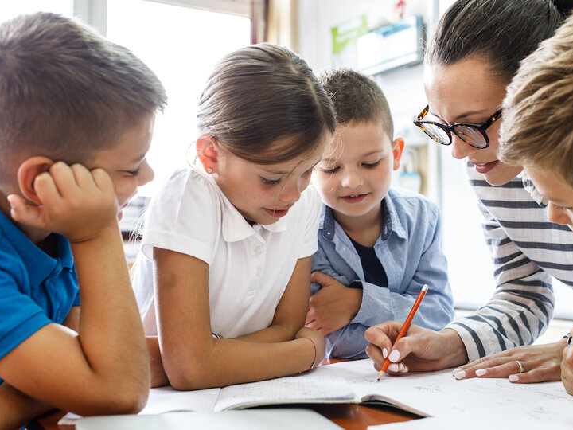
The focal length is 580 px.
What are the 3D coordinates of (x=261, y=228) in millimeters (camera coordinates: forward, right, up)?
(1104, -47, -25)

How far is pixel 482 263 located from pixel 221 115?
157 centimetres

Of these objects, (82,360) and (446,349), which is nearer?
(82,360)

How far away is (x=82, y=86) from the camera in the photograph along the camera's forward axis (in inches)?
29.8

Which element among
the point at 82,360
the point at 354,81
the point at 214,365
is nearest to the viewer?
the point at 82,360

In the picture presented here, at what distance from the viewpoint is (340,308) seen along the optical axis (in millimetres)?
1229

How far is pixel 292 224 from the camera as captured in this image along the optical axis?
116cm

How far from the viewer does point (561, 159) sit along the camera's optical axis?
0.69 metres

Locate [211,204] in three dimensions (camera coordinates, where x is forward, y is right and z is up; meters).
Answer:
(1.01, -0.13, 0.02)

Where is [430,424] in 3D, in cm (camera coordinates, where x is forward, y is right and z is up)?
(60, 15, -22)

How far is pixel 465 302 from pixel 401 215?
1.09m

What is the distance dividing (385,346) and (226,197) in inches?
15.1

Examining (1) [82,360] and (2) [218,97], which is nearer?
(1) [82,360]

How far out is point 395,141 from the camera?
4.92 feet

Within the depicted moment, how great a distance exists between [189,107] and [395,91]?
3.45ft

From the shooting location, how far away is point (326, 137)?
1073 millimetres

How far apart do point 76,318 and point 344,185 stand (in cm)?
60

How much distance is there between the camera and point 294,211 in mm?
1178

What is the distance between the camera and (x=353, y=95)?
4.34ft

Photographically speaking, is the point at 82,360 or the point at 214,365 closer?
the point at 82,360

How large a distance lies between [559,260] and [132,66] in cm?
85

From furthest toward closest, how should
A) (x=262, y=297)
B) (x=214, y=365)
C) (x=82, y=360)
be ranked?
1. (x=262, y=297)
2. (x=214, y=365)
3. (x=82, y=360)

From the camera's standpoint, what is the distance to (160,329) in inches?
35.7
